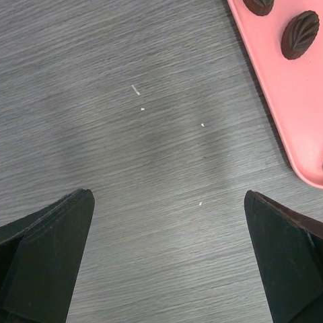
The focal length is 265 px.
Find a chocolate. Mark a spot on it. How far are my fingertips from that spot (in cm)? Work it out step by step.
Where the fingertips would meet: pixel (168, 195), depth ~ 14.9 cm
Chocolate: pixel (301, 34), depth ~ 20.5 cm
Ahead = object depth - fingertip depth = 20.5 - 14.9 = 5.6 cm
Right of the fingertips ~ 10.3 cm
Down from the fingertips ~ -11.9 cm
Straight-line distance = sqrt(ahead**2 + right**2 + down**2) = sqrt(5.6**2 + 10.3**2 + (-11.9)**2) = 16.7 cm
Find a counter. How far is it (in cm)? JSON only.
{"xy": [127, 134], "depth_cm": 24.1}
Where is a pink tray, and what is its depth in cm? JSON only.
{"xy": [322, 94], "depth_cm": 22.3}
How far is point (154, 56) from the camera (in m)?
0.230
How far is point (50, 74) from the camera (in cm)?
23.7
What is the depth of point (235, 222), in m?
0.248
